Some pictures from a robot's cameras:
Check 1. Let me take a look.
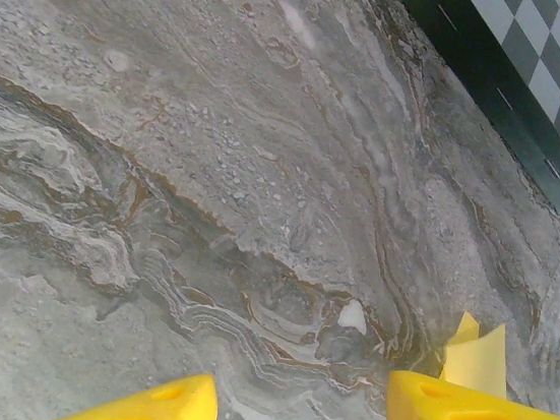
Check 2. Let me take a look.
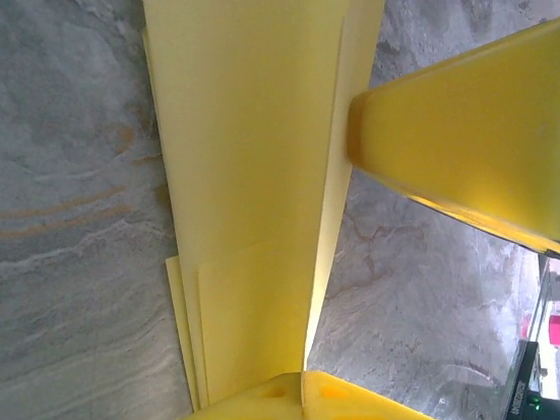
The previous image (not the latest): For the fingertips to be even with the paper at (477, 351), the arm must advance 6 inches.
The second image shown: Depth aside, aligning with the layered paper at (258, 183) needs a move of 0 inches left and 2 inches up.
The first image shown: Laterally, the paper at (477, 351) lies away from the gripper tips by 5 inches right.
